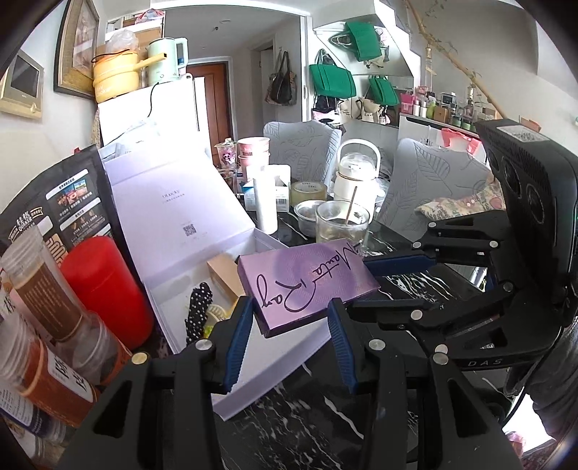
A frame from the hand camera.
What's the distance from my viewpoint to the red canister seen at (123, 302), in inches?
The red canister seen at (123, 302) sits about 8.6 inches away.
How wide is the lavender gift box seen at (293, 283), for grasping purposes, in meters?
Just about 0.049 meters.
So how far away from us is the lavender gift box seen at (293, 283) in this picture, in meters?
Roughly 0.130 meters.
